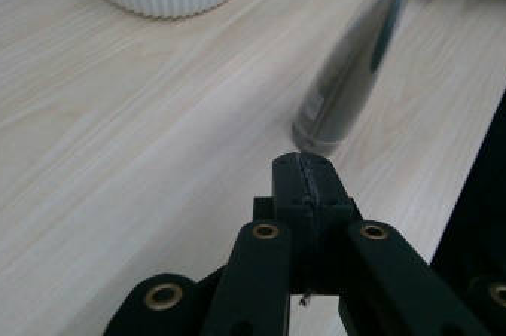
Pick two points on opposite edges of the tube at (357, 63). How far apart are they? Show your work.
True span: about 2.6 cm
Edge pixels: (332, 50), (377, 74)
Span in pixels = sqrt((377 - 332)^2 + (74 - 50)^2) = 51 px
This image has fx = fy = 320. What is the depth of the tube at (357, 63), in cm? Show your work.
Depth = focal length * true span / span in pixels = 320 * 2.6 / 51 = 16.3 cm
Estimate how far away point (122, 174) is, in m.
0.20
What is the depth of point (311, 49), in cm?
27.5
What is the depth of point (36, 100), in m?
0.21
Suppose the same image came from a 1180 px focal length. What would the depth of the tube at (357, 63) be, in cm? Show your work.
Depth = focal length * true span / span in pixels = 1180 * 2.6 / 51 = 60.2 cm
